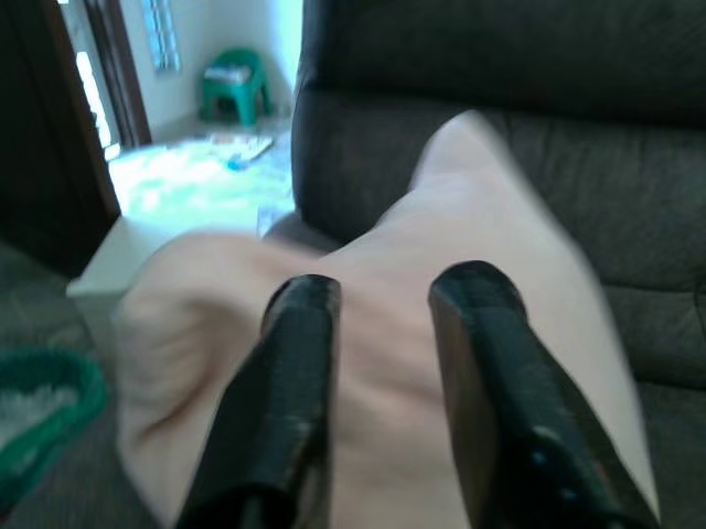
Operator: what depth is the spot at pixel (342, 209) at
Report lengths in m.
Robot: Estimated at 0.569 m.
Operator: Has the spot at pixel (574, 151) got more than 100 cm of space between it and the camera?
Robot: Nope
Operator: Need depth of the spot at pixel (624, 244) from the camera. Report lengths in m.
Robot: The spot at pixel (624, 244) sits about 0.524 m away.
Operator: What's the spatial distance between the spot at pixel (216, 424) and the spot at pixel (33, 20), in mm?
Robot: ~1118 mm
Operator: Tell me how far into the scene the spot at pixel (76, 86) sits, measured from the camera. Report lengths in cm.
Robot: Roughly 91.6 cm.
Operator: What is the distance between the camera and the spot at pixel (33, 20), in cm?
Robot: Roughly 86.2 cm.
